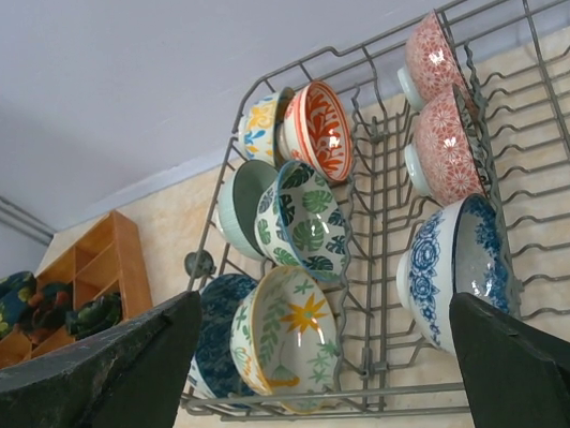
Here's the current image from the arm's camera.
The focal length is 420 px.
How far do the arm's fingertips sit from the blue-white floral bowl at (451, 259)?
Options: 1.5 inches | 4.7 inches | 2.7 inches | 0.8 inches
-> 4.7 inches
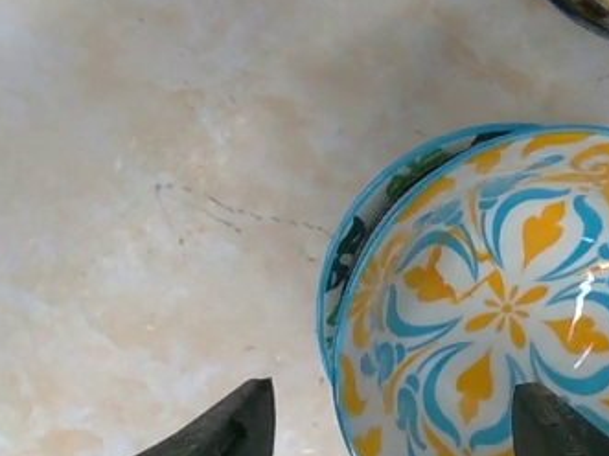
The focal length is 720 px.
How far do the arm's fingertips sit from the bowl at (569, 260)?
Options: 4.0 inches | 2.8 inches
-> 4.0 inches
